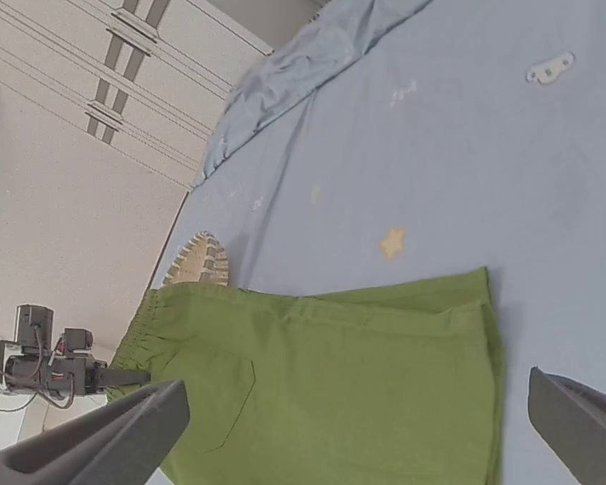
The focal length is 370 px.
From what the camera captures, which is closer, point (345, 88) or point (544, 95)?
point (544, 95)

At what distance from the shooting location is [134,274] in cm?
297.6

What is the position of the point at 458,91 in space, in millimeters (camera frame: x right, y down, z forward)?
(180, -175, 383)

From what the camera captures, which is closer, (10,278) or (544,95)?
(544,95)

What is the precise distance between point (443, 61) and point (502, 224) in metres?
0.280

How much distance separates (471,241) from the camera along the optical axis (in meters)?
0.294

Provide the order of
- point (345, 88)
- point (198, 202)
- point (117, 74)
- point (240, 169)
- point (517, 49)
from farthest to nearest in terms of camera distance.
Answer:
point (117, 74)
point (198, 202)
point (240, 169)
point (345, 88)
point (517, 49)

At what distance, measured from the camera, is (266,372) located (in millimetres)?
429

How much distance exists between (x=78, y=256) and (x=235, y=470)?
2.983m

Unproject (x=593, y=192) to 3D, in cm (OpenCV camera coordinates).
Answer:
(20.7, -3.2, 21.3)

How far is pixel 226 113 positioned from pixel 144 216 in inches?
72.73

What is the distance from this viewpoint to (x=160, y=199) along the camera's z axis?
2840 millimetres

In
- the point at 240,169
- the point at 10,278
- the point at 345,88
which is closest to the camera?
the point at 345,88

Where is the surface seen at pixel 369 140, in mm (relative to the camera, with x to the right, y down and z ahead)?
(94, -145, 508)

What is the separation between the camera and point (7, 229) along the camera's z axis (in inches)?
100.09

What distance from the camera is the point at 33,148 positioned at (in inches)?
98.66

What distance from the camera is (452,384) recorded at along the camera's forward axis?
9.62 inches

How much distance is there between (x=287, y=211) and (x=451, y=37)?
380 millimetres

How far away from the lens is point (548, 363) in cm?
20.2

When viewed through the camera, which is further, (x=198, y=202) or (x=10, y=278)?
(x=10, y=278)

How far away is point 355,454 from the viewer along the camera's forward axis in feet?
0.943

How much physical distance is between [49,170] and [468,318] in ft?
10.314

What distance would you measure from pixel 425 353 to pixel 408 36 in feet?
1.711
